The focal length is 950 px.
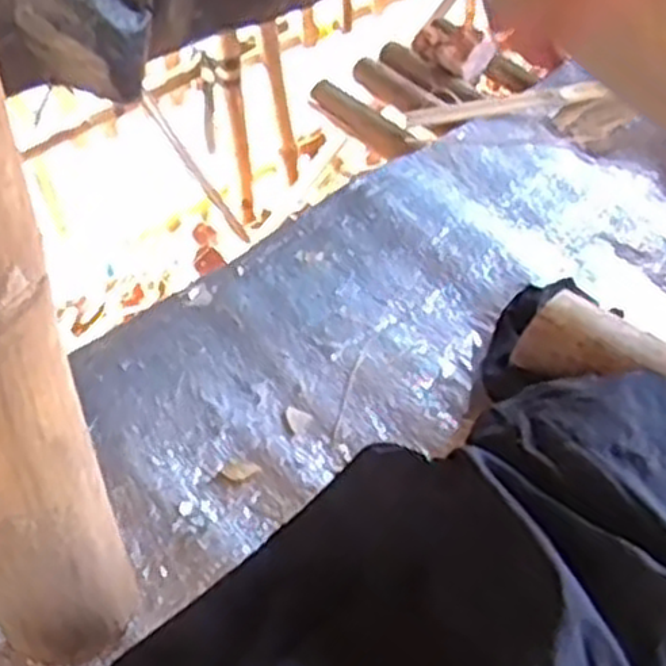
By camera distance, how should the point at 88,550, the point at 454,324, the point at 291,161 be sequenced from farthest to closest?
the point at 291,161, the point at 454,324, the point at 88,550

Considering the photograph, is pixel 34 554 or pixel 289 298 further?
pixel 289 298

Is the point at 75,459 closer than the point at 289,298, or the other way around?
the point at 75,459

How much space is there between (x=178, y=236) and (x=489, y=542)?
4.037 feet

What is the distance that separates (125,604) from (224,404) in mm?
228

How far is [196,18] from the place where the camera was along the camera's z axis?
142.7cm

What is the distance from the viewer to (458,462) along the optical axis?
2.170ft

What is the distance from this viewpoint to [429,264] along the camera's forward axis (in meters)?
1.020

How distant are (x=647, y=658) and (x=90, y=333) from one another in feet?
3.899

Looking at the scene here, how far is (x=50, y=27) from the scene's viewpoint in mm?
1213

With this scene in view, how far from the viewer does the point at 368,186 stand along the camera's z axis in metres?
1.101

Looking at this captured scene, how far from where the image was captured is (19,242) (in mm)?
475

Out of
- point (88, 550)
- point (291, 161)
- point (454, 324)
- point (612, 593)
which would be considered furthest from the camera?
point (291, 161)

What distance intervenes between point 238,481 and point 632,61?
1.939ft

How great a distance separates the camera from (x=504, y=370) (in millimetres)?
890

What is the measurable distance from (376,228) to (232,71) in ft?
2.152

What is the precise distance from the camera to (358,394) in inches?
35.64

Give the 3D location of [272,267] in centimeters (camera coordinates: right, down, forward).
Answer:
(-6.6, -7.0, 102.1)

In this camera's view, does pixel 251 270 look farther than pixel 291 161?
No

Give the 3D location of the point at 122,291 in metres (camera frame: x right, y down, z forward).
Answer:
(-0.373, -0.073, 1.656)

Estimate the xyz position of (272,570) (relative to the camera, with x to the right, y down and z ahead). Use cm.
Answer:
(-4.9, 19.1, 75.4)

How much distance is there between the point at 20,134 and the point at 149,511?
876 millimetres

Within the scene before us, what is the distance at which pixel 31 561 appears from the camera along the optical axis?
617 millimetres
